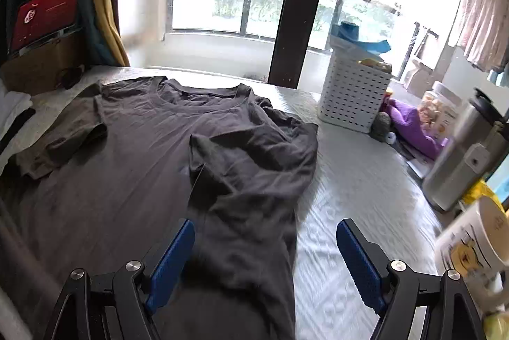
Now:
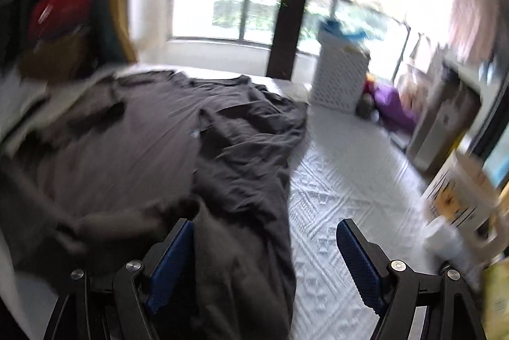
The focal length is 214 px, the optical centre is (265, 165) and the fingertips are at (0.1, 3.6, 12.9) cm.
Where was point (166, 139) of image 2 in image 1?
[153, 177]
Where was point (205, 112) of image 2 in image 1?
[197, 141]
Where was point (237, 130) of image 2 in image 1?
[234, 168]
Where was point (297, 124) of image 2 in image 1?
[306, 159]
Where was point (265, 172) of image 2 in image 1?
[268, 234]
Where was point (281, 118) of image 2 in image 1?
[287, 150]
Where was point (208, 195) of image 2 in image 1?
[200, 268]
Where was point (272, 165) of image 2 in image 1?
[277, 224]
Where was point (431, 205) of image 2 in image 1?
[446, 257]
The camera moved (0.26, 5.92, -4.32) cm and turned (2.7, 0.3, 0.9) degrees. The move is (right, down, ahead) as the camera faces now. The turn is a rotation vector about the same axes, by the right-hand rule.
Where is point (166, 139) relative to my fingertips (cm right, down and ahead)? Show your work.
In image 1: (153, 177)
Lens distortion: too large to triangulate
Estimated depth ≈ 25.1 cm
Right of the camera ≈ -12.7 cm
Down from the camera ≈ -3.3 cm
From the fingertips = (right, down, depth) − fingertips = (-12.7, -3.3, 25.1) − (0.1, 3.6, 12.9) = (-12.8, -6.9, 12.2) cm
Between the fingers? no
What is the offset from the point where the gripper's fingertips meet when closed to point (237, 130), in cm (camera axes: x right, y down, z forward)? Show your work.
In image 1: (234, 168)
Lens distortion: small
Corrected for the turn = (234, 168) rotated by (-2.7, -0.3, -0.9) degrees = (233, 179)
Disparity in y = 179 − 130 = 49 px
Pixels from centre = 179 − 165 = 14 px
Depth = (focal length × move down − pixels from centre × move ahead) / disparity = (214 × 5.92 − 14 × (-4.32)) / 49 = (1266.88 − (-60.48)) / 49 = 1327.36 / 49 = 27.1 cm
Right of the camera = (x − centre x) × depth / focal length = (237 − 265) × 27.1 / 214 = -3.5 cm
Down from the camera = (y − centre y) × depth / focal length = (130 − 165) × 27.1 / 214 = -4.4 cm
From the fingertips = (right, down, depth) − fingertips = (-3.5, -4.4, 27.1) − (0.1, 3.6, 12.9) = (-3.6, -8.0, 14.2) cm
Between the fingers? no
